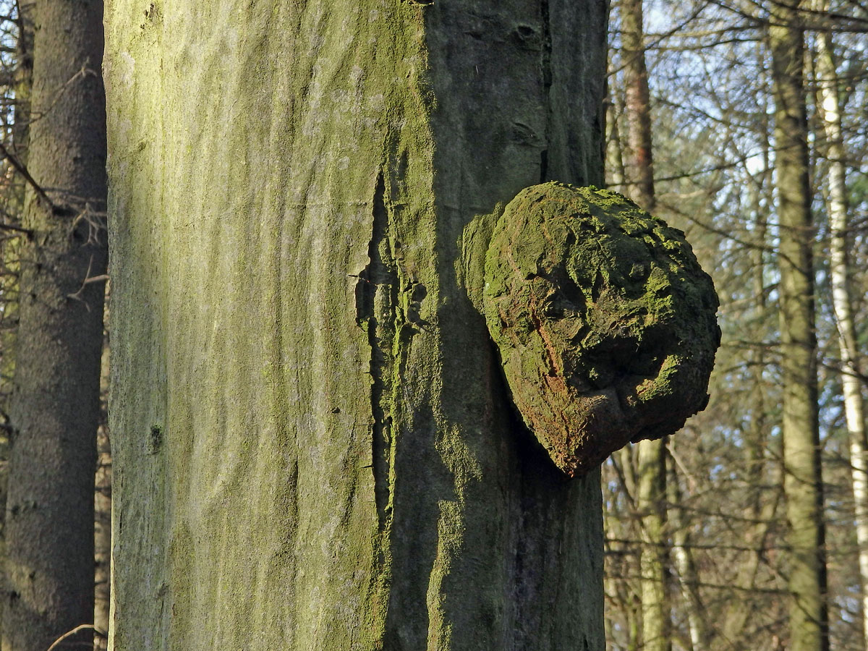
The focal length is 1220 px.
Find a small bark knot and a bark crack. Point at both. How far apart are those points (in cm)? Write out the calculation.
Small bark knot: at (598, 321), depth ≈ 100.3 cm
Bark crack: at (382, 346), depth ≈ 100.0 cm
Gap across the image ≈ 17.9 cm
Depth gap = 100.3 - 100.0 = 0.3 cm
Total distance = √(gap across the image² + depth gap²) = √(17.9² + 0.3²) = 17.9 cm
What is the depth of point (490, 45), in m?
1.055
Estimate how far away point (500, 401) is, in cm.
102.9
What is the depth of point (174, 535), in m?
1.051
